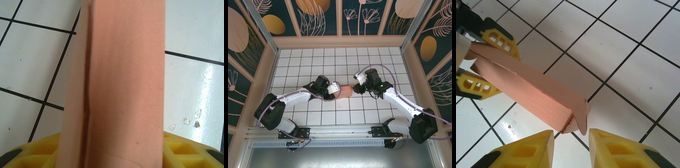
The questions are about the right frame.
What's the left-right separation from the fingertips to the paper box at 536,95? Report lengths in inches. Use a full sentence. The side offset from the fingertips to the paper box at 536,95 works out to 1.3 inches left.
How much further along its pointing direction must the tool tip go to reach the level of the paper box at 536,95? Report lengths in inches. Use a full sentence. To be level with the paper box at 536,95, the gripper must still advance 2.0 inches.
